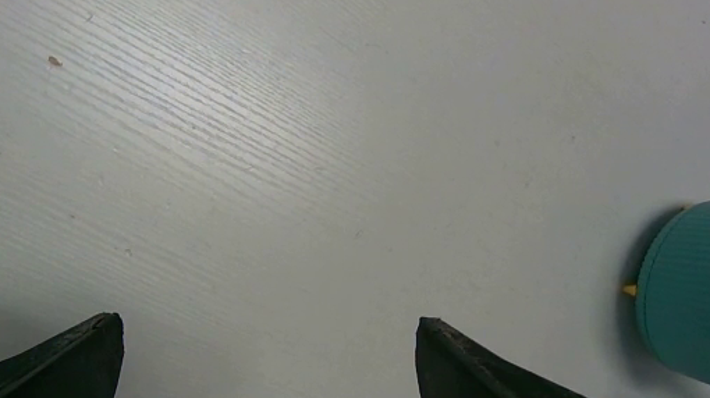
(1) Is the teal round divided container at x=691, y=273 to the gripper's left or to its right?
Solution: For the teal round divided container at x=691, y=273, it's right.
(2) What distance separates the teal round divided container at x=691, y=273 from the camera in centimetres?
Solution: I'd say 38.5 centimetres.
